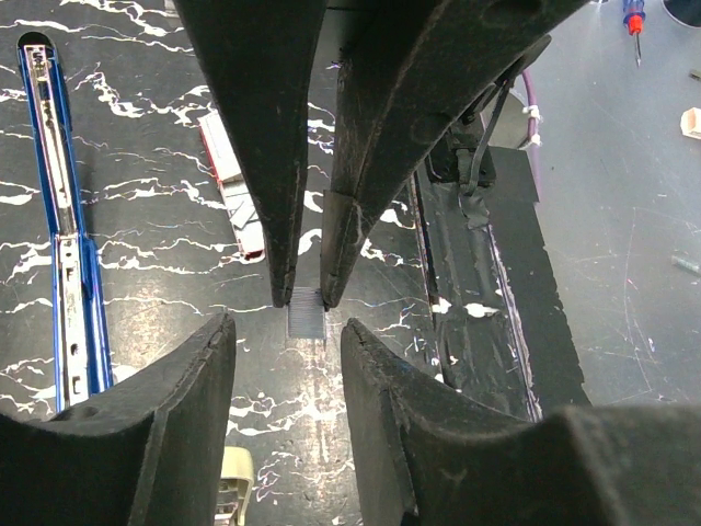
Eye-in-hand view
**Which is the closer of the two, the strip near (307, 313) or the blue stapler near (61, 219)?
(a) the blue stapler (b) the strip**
(b) the strip

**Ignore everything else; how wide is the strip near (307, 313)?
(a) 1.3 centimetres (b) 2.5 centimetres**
(a) 1.3 centimetres

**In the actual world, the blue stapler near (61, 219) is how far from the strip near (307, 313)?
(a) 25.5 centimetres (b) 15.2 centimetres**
(a) 25.5 centimetres

